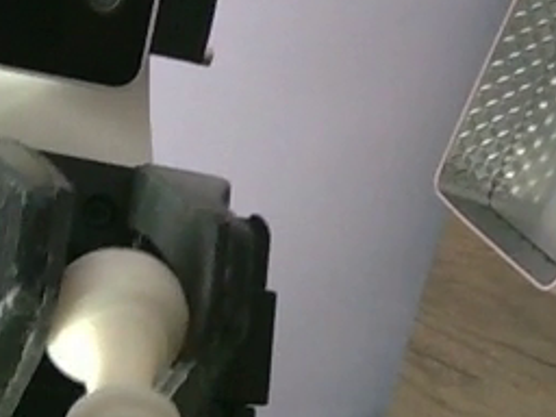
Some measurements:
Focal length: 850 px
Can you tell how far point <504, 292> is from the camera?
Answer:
584 millimeters.
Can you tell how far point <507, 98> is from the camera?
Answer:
592 millimeters.
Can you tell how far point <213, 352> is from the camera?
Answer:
114 millimeters.
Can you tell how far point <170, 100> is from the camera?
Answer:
689 millimeters.
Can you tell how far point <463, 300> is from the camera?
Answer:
631 millimeters.
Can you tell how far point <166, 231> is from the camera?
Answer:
144 millimeters.
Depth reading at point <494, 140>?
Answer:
600 millimeters.
